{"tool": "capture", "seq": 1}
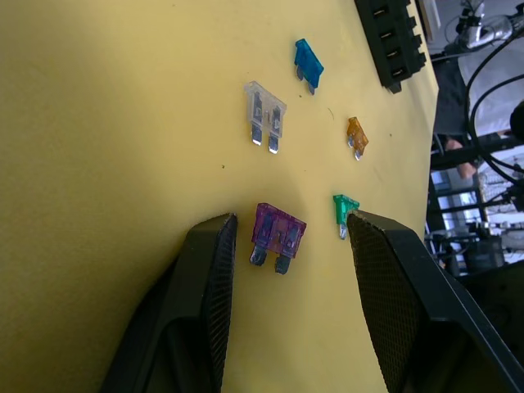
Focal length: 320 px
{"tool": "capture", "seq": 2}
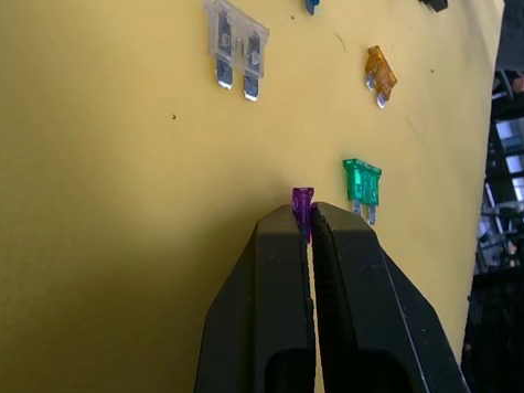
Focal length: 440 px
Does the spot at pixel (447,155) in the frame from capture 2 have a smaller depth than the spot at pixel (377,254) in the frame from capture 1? No.
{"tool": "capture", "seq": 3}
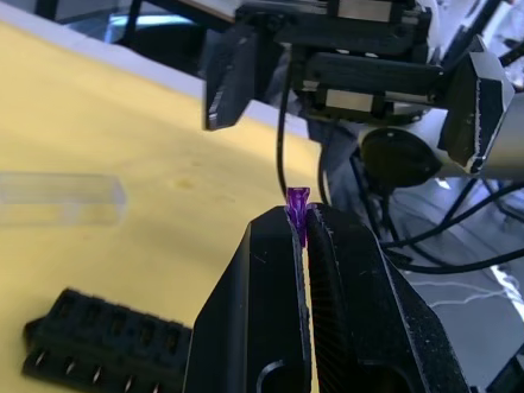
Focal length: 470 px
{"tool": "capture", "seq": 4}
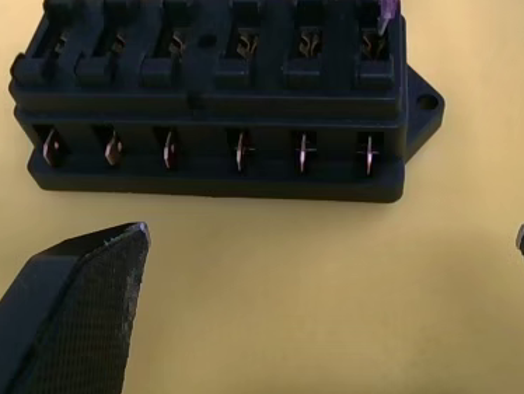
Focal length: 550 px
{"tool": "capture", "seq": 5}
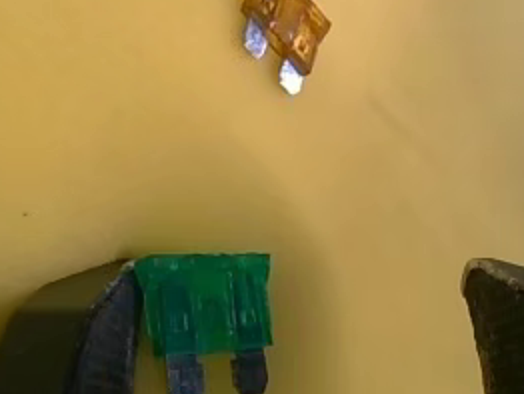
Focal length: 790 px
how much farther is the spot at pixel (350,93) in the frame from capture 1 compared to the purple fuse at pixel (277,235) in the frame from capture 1 3.5 in.
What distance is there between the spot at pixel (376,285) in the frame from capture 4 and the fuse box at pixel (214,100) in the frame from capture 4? 2.1 in.
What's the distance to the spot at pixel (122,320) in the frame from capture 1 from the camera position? 2.4 in.
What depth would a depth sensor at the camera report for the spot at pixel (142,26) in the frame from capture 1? 3.0 in.
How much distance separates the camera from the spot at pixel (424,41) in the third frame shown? 7.0 in.
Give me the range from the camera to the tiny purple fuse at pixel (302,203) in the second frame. 3.9 in.
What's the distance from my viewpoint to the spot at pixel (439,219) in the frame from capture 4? 5.1 in.
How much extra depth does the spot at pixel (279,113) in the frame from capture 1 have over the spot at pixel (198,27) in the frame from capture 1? 0.9 in.
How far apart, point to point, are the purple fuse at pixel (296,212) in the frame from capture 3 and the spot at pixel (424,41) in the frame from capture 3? 4.8 in.
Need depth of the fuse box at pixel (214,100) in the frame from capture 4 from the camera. 4.8 in.
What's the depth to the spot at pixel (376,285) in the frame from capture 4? 4.8 in.
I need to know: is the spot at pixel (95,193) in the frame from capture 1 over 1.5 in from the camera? Yes.
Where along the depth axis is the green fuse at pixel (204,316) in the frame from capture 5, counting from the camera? 3.8 in.
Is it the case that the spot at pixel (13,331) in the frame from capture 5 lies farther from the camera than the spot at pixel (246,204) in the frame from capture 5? No.
